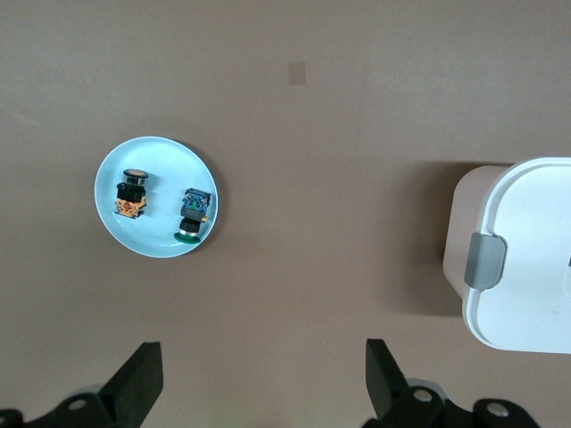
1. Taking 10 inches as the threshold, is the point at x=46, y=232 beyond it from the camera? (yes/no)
Yes.
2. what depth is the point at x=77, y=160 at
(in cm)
52.1 centimetres.
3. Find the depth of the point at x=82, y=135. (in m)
0.512 metres.
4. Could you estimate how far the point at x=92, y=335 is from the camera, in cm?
60.0 centimetres.
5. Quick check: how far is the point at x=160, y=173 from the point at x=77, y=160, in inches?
5.0 inches.
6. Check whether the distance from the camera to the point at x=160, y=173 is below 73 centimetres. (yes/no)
Yes.
